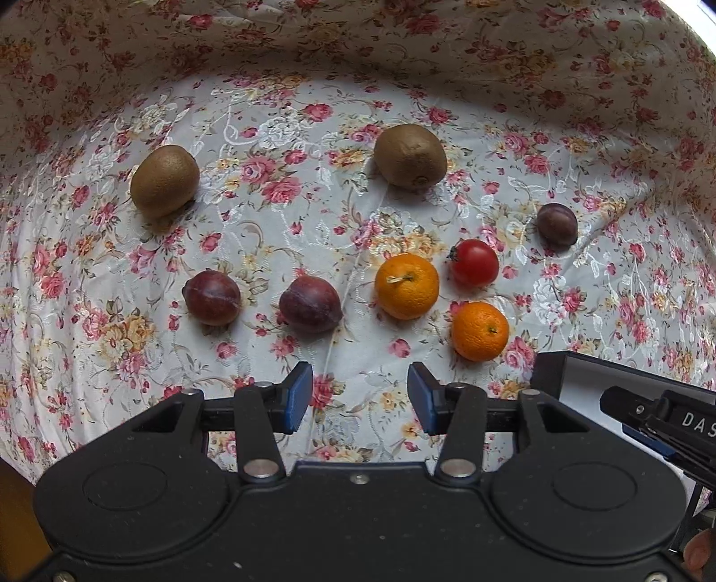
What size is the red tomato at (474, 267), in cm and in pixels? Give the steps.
Real size ≈ 3.5 cm
Edge pixels: (471, 239), (477, 288)
Size in the image = √((477 - 471)² + (288 - 239)²) = 49 px
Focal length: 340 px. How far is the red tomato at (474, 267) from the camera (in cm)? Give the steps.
Distance from the camera = focal length × real size / size in the image = 340 × 3.5 / 49 = 24.3 cm
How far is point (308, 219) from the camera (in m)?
0.241
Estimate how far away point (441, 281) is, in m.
0.241
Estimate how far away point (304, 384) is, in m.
0.122
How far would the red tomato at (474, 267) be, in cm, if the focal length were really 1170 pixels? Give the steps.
Distance from the camera = focal length × real size / size in the image = 1170 × 3.5 / 49 = 83.6 cm
